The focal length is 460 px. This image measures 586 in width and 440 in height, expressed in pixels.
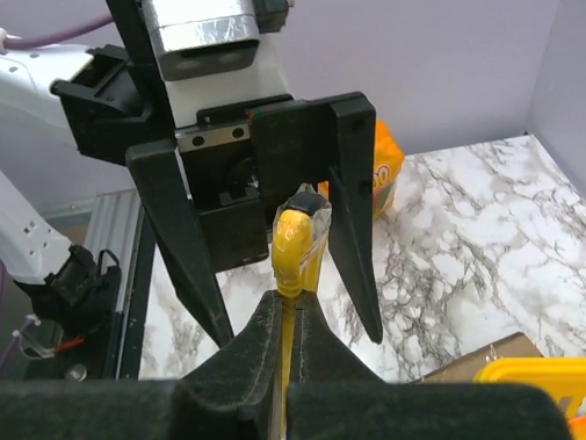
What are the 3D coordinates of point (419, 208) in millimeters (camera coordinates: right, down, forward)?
(210, -19, 750)

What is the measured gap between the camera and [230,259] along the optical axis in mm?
276

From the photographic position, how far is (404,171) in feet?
2.681

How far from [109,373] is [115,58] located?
0.453 meters

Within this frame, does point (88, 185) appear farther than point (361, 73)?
Yes

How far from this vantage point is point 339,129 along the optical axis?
22.2 cm

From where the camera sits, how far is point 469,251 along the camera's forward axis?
67.4 cm

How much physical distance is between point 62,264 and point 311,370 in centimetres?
57.6

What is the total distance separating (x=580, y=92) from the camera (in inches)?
27.33

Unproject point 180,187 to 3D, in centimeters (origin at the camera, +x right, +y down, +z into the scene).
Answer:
(-5.2, -1.5, 21.4)

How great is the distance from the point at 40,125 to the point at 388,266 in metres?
0.490

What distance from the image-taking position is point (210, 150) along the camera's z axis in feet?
0.771

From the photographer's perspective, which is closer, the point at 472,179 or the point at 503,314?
the point at 503,314

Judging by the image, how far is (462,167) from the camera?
0.803 m

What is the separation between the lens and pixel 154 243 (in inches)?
30.98

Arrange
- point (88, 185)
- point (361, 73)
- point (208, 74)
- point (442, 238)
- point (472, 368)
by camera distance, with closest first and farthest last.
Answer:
point (208, 74) < point (472, 368) < point (442, 238) < point (361, 73) < point (88, 185)

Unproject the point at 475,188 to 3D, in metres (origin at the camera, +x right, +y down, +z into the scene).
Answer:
(0.309, -0.053, 0.764)

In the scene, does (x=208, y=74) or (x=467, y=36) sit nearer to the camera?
(x=208, y=74)

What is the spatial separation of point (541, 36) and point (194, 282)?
2.561 ft

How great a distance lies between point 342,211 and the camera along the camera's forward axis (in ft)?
0.790

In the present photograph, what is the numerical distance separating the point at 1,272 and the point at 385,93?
69.6 cm

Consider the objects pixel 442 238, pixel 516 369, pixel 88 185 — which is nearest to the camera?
pixel 516 369

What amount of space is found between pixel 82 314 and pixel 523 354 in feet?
1.862
